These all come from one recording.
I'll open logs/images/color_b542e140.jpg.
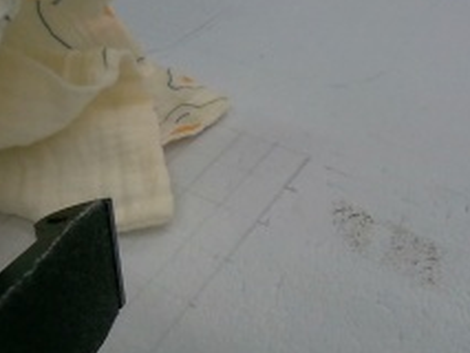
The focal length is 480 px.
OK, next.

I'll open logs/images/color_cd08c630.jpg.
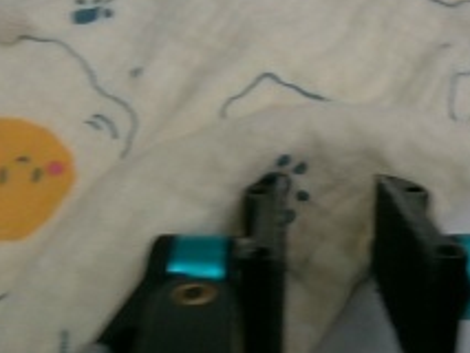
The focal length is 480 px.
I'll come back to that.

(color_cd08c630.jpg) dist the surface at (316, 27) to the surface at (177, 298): 122 mm.
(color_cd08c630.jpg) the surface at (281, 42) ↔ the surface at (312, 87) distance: 25 mm.
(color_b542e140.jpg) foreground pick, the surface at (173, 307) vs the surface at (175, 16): The surface at (173, 307).
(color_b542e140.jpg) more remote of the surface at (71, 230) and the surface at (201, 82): The surface at (201, 82).
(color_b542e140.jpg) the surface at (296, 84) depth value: 281 mm.
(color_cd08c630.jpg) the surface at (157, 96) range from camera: 155 mm.
